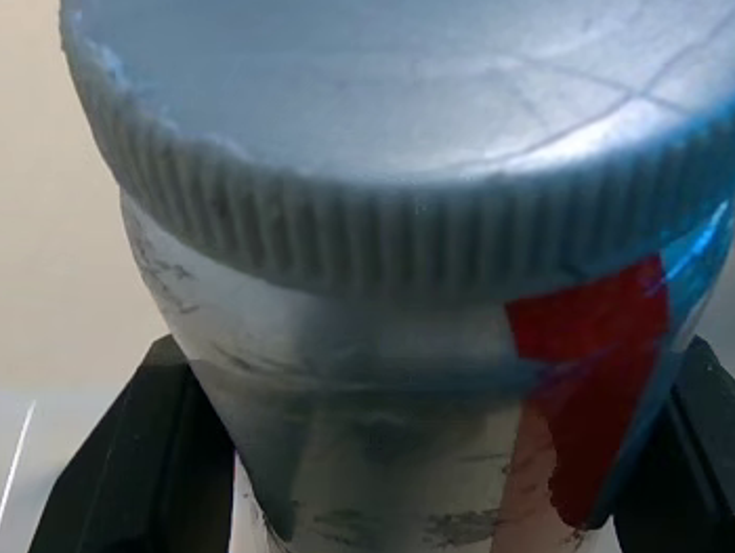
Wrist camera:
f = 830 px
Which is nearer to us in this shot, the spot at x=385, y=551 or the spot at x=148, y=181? I'd say the spot at x=148, y=181.
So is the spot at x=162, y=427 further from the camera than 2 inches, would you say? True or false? true
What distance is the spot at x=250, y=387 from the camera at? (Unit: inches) I'd say 2.9 inches.
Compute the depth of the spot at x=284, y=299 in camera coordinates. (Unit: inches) 2.4 inches, roughly.
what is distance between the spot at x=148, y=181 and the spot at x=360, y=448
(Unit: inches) That's roughly 1.2 inches.
